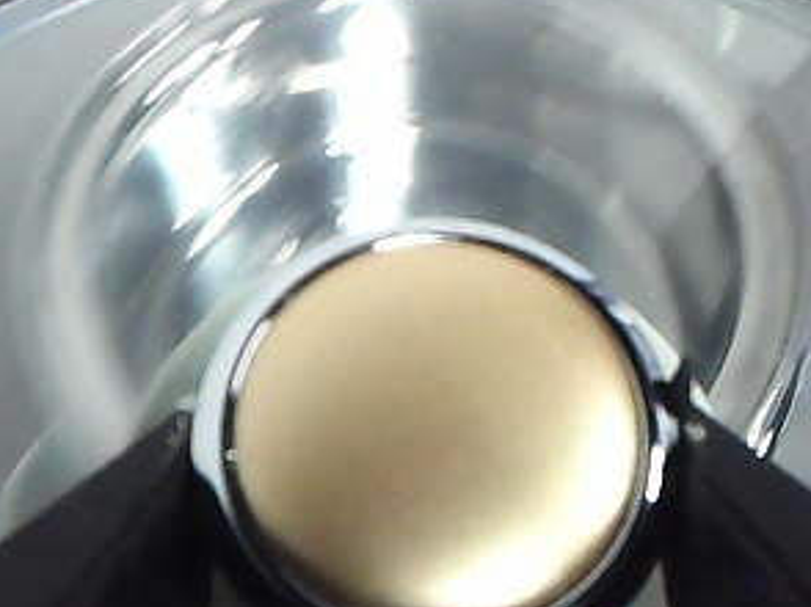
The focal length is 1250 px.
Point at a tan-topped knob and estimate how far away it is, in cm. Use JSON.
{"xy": [442, 415], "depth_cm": 10.7}
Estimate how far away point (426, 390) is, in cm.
10.8
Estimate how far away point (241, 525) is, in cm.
10.4
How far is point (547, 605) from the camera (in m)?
0.10
